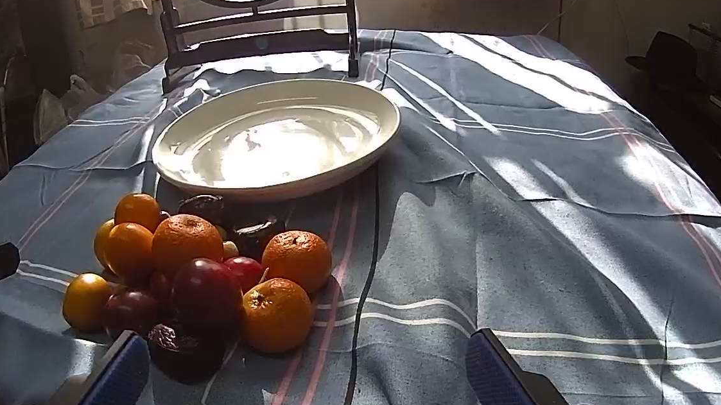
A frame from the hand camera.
How wide is the red fruit located at column 204, row 291, so I know how far to open the claw? Spell it out.
four centimetres

Who's farther from the camera here, the white plate located at column 279, row 140 or the red fruit located at column 204, row 291?
the white plate

